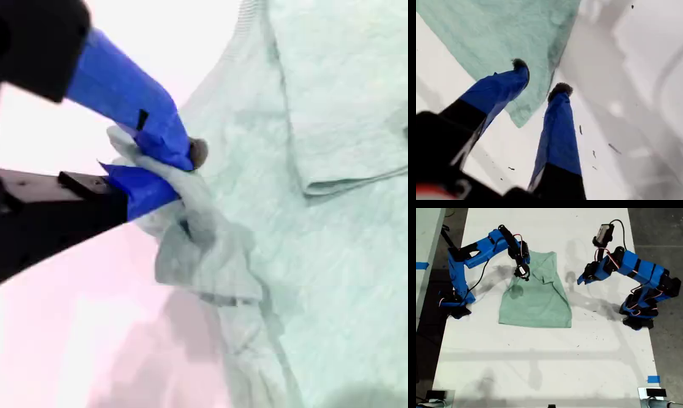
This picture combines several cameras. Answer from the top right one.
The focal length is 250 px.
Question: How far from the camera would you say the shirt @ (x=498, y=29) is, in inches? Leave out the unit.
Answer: 11.9

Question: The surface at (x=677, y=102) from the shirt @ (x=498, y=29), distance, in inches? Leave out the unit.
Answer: 8.1

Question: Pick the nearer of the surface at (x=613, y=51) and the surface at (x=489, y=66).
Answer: surface at (x=613, y=51)

